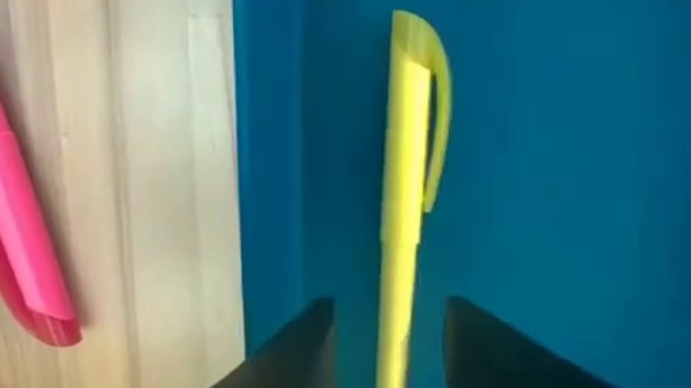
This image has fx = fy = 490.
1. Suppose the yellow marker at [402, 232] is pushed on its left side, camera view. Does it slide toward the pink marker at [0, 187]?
no
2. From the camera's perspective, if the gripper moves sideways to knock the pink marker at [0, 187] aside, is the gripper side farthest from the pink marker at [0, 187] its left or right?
right
